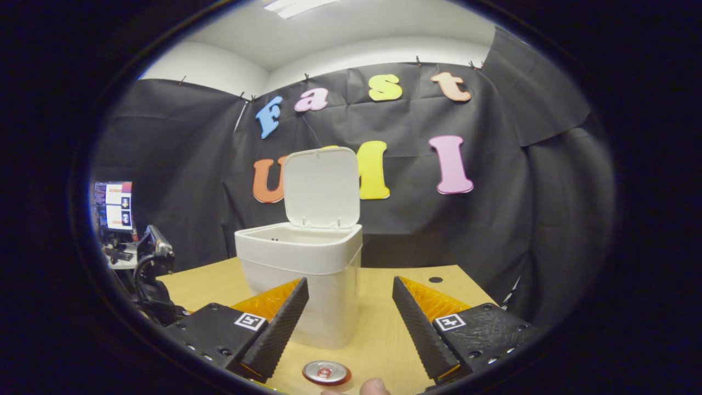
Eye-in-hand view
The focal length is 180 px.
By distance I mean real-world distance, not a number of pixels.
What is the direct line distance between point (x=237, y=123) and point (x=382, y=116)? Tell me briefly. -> Roughly 1.153 metres.
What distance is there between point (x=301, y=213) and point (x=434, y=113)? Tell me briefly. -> About 0.789 metres, straight-line.
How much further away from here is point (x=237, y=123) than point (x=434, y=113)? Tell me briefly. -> About 0.364 metres.
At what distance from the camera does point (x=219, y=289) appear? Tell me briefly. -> Estimated at 0.415 metres.
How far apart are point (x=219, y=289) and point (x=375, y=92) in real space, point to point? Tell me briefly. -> Approximately 1.274 metres.
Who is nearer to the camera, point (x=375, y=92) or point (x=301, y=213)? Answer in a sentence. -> Point (x=301, y=213) is nearer.
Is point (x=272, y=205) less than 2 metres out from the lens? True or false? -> true
